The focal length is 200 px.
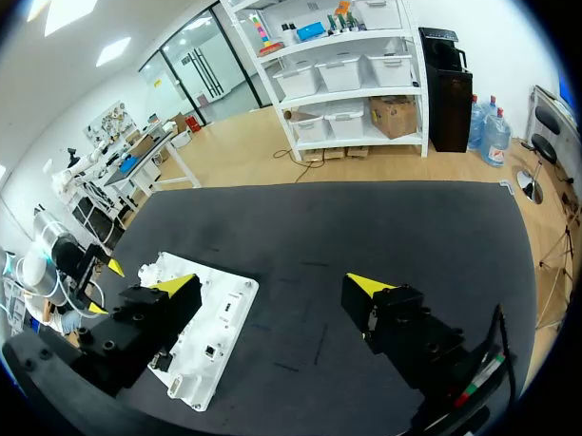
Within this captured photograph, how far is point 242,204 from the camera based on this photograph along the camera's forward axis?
0.45 meters

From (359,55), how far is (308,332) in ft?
4.84

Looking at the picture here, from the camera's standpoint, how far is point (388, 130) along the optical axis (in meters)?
1.20

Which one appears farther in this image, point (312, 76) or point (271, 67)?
point (271, 67)

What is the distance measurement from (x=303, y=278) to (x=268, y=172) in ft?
4.92

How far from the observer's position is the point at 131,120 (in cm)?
237.4

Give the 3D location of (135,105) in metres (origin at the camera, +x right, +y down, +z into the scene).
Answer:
(-2.848, -2.047, 2.434)

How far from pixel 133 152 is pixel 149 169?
682 mm

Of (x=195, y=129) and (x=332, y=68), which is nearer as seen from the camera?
(x=332, y=68)

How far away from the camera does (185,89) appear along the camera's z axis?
2.61 metres

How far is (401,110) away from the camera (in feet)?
3.47

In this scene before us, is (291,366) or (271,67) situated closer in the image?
(291,366)

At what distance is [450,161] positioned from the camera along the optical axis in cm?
109.6

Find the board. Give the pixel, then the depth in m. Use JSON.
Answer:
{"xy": [200, 336], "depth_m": 0.264}

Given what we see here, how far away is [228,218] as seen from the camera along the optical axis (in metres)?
0.44

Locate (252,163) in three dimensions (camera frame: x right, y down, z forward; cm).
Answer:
(-37.1, -52.4, 187.7)

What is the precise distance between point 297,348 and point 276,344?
0.03 meters

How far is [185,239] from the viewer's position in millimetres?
441
